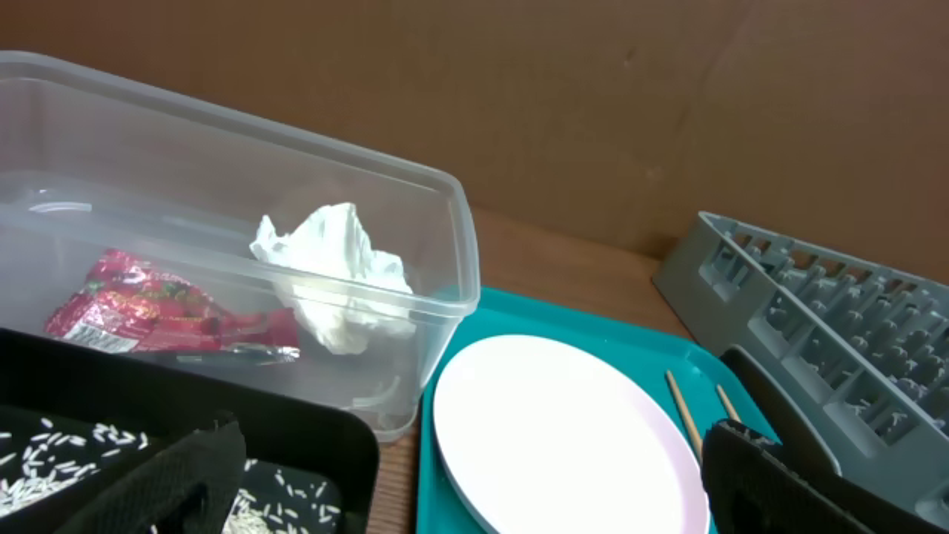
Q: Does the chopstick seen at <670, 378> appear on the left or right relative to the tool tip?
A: Should be right.
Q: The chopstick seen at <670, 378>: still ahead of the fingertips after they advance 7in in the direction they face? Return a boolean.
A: True
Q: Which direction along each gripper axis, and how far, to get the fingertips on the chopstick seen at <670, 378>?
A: Move 7.0in to the right, 8.3in down and 10.9in forward.
